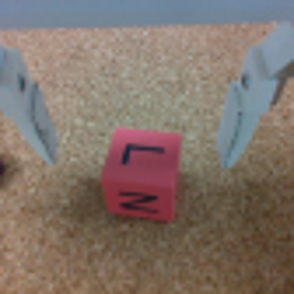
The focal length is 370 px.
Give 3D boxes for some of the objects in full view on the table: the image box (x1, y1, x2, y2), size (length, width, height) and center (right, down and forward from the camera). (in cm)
- red letter cube: [102, 126, 182, 220], [3.6, 3.4, 3.4], [-0.1, 1.5, 19.4] cm

